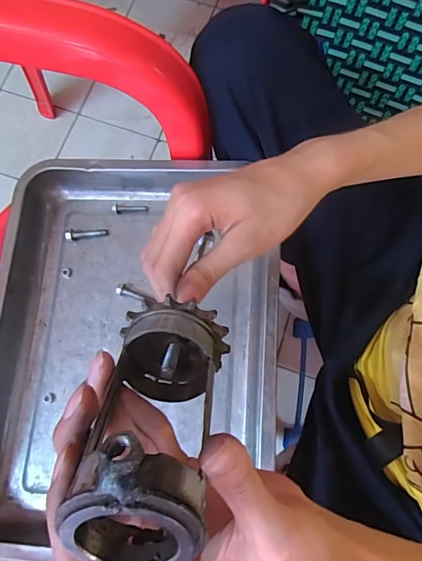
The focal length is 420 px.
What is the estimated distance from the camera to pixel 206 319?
8.34 inches

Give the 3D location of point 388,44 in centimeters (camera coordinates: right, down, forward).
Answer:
(24.2, -32.1, 56.5)

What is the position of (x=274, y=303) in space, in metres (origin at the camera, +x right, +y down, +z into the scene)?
(0.061, 0.022, 0.401)

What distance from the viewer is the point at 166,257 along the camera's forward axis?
0.822 feet

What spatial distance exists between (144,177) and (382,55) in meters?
0.39

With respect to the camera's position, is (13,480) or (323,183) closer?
(323,183)

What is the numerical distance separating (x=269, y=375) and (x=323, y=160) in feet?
0.68

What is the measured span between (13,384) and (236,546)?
0.35 metres

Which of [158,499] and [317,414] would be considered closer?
[158,499]

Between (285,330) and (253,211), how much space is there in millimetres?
645

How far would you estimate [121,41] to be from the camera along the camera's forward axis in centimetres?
34.8

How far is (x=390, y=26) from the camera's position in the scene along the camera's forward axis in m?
0.55

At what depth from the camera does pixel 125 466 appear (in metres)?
0.13

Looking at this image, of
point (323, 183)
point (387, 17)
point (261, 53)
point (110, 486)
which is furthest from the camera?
point (387, 17)

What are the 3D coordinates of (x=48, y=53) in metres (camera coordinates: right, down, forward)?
(-0.136, -0.191, 0.350)

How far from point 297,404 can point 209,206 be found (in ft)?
2.21

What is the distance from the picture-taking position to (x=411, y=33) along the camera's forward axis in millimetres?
546

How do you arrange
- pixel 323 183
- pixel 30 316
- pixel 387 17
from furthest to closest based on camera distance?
1. pixel 387 17
2. pixel 30 316
3. pixel 323 183

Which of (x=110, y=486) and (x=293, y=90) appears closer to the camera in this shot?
(x=110, y=486)

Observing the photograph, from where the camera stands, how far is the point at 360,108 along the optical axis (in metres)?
0.64

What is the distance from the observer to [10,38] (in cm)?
34.5

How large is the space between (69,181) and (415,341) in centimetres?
39.9

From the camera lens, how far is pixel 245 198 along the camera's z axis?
0.25 metres
